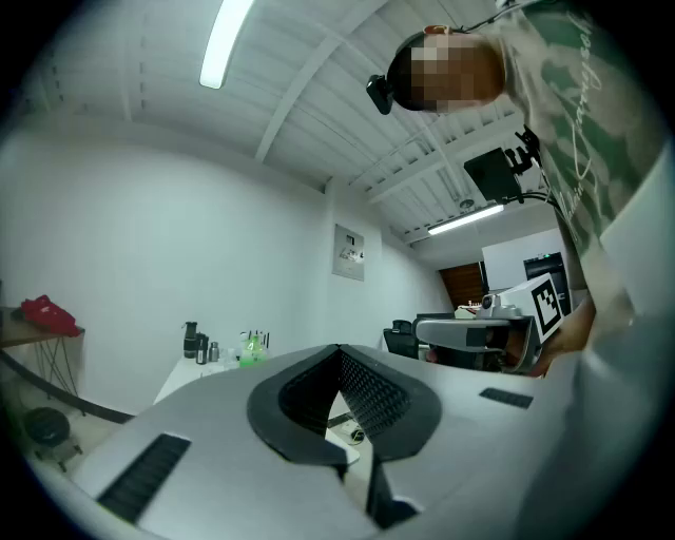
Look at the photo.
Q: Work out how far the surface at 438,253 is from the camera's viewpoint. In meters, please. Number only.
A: 3.240
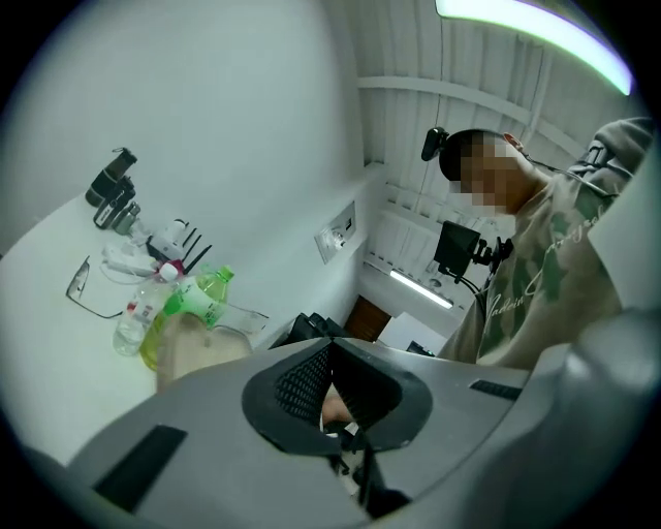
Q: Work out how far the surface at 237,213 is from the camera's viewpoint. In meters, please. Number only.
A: 0.920
